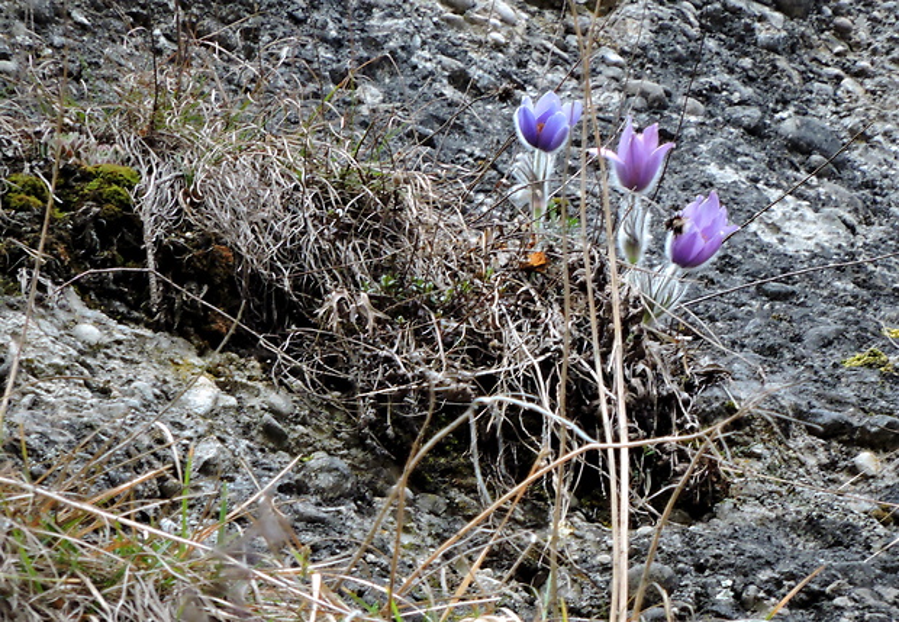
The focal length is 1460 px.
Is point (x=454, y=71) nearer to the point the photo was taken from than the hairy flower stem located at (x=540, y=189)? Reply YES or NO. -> NO
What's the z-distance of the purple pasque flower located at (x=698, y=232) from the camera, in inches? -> It's 34 inches away.
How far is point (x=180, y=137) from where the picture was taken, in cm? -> Looks like 91 centimetres.
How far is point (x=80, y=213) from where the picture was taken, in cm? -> About 85 centimetres.
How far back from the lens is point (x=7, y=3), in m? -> It's 0.99 metres away.
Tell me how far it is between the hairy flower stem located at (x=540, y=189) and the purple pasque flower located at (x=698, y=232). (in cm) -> It's about 12 centimetres.
